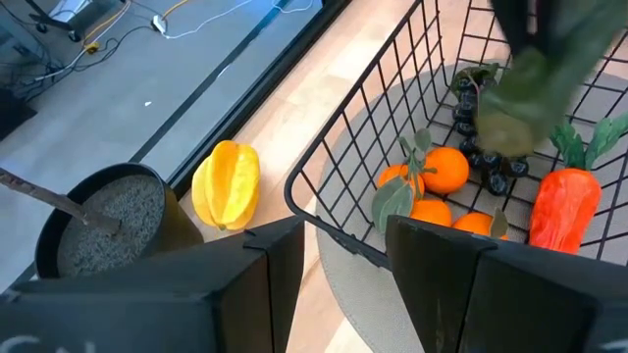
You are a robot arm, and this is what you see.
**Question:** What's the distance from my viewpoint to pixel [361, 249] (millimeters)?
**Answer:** Pixel [361, 249] sits about 212 mm away.

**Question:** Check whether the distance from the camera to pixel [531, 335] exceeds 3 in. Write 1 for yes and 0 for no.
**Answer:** 0

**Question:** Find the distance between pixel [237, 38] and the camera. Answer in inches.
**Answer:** About 82.9 in from the camera.

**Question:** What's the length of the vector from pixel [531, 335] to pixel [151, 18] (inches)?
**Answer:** It's about 123.2 in.

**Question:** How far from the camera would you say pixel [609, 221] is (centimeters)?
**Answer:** It's about 26.3 cm away.

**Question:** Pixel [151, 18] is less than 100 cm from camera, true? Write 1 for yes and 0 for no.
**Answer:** 0

